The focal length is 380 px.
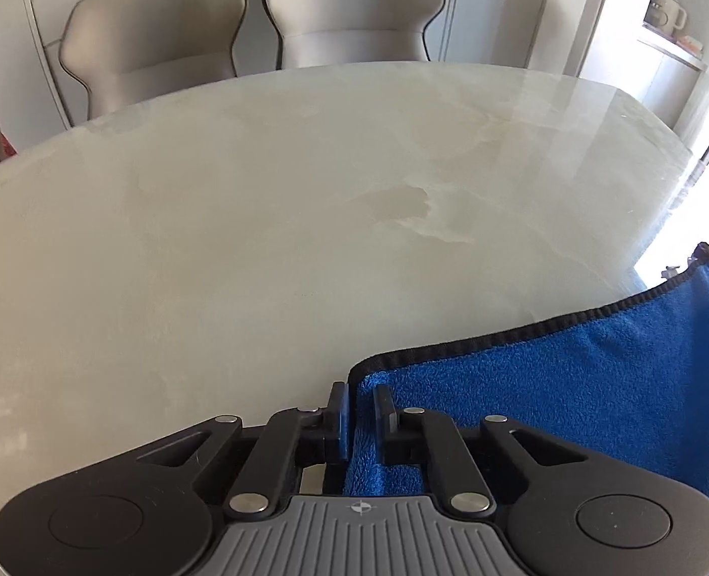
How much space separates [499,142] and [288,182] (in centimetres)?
19.0

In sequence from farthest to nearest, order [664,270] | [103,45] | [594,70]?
[594,70]
[103,45]
[664,270]

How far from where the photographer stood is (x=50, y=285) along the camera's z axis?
196 millimetres

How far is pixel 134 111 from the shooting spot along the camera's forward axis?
1.063 ft

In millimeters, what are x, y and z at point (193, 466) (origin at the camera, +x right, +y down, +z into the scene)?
(-34, 37, 68)

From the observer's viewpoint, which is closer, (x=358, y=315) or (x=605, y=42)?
(x=358, y=315)

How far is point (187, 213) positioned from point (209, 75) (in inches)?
27.95

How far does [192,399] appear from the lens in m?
0.163

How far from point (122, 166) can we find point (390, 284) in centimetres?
25.0

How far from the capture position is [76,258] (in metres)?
0.210

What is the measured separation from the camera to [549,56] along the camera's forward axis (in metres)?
1.054

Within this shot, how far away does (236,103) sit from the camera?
323 mm

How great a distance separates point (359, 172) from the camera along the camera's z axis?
0.861ft

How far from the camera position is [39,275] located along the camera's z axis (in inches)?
7.90

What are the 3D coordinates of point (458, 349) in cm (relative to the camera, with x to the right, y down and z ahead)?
(5.1, 3.0, 18.0)

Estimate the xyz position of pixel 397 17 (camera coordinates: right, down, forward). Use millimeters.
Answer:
(106, -696, 781)

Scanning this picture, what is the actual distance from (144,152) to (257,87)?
0.137m

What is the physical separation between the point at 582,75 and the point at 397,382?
1.358 m

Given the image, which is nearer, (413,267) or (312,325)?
(312,325)

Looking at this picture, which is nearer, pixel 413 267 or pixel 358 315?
pixel 358 315

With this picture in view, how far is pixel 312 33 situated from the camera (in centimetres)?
77.3

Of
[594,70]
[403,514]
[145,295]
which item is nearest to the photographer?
[403,514]

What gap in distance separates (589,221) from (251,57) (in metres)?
0.965
